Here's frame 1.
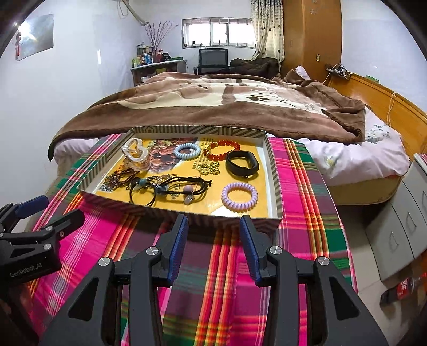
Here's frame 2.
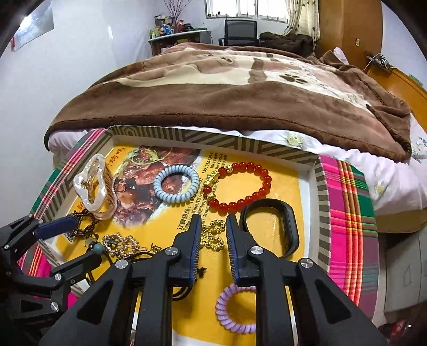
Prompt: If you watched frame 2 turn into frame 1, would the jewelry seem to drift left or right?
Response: right

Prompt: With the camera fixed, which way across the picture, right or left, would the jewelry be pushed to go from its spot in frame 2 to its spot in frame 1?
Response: right

